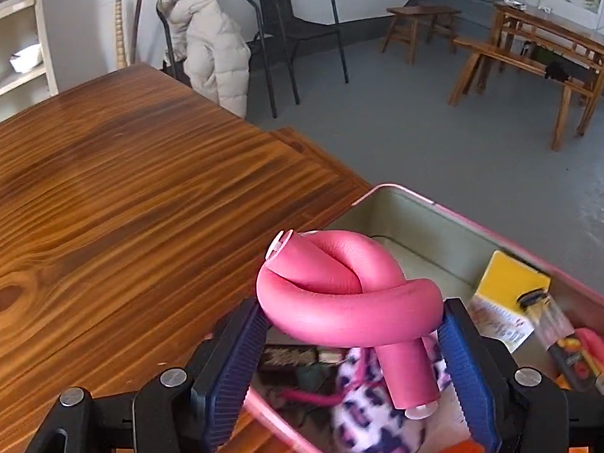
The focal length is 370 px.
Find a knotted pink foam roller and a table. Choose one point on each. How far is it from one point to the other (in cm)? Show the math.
Knotted pink foam roller: pixel (346, 298), depth ~ 9.6 cm
Table: pixel (107, 208), depth ~ 31.8 cm
Difference in the image plane ~ 24.9 cm
Depth difference = 31.8 - 9.6 = 22.2 cm
Straight-line distance = sqrt(difference in the image plane**2 + depth difference**2) = sqrt(24.9**2 + 22.2**2) = 33.4 cm
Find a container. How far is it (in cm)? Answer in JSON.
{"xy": [405, 196], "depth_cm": 28.5}
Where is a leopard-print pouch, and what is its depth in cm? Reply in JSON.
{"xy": [375, 423], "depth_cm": 15.2}
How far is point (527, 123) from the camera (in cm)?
252.0
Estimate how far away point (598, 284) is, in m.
1.408
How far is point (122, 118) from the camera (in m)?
0.448
